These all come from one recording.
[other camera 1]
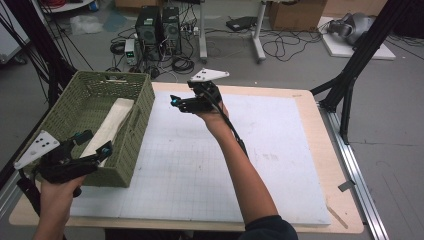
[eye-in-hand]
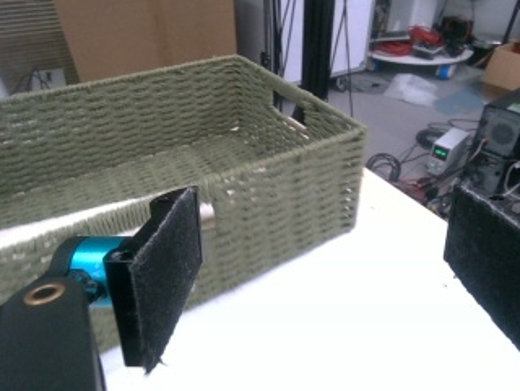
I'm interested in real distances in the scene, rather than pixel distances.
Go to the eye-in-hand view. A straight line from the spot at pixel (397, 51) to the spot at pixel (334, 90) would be 24.3 inches long.
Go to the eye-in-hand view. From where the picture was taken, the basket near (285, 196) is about 11.9 inches away.
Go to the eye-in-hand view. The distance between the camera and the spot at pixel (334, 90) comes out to 93.1 inches.
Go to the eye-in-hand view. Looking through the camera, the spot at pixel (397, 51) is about 98.3 inches away.
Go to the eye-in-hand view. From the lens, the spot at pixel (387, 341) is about 10.9 inches away.
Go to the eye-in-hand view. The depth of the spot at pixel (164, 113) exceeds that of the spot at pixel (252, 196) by 7.7 inches.
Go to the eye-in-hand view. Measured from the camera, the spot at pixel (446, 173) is 58.2 inches away.
